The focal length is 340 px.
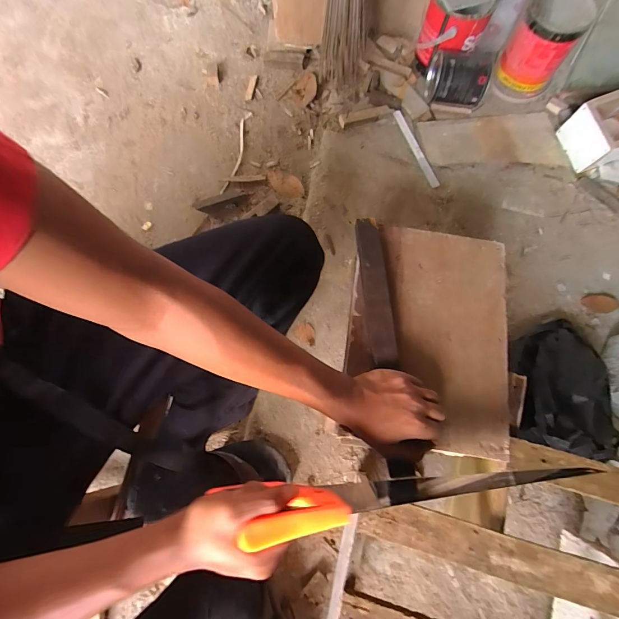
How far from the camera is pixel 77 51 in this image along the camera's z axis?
0.963 metres

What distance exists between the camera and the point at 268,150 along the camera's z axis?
880mm

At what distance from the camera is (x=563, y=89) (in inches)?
34.46

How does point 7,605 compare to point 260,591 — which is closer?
point 7,605

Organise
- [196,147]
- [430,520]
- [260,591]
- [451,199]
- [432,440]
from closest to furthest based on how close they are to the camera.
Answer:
1. [432,440]
2. [430,520]
3. [260,591]
4. [451,199]
5. [196,147]

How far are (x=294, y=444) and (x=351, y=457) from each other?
0.109 meters

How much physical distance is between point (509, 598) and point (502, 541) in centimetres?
25.4

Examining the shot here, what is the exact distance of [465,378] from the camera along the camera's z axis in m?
0.451

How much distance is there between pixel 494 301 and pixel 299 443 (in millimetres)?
417

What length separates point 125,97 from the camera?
89.7 cm

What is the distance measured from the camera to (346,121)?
834 millimetres

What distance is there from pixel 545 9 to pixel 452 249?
0.737 meters

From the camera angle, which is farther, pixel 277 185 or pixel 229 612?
pixel 277 185

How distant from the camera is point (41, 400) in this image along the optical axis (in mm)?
331

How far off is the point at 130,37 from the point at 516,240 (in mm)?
1221

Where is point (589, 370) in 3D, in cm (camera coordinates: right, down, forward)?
(52.3, 11.5, 62.7)

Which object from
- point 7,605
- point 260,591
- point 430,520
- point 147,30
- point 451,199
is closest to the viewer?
point 7,605

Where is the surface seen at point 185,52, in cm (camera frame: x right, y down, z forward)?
(-36.2, -74.9, 97.6)

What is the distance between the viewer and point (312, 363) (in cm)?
36.6

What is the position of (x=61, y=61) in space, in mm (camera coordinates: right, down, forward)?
(-707, -707, 957)

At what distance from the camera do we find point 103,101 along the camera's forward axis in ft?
2.923

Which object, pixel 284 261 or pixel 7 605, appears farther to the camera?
pixel 284 261

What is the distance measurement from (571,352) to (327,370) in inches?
21.61
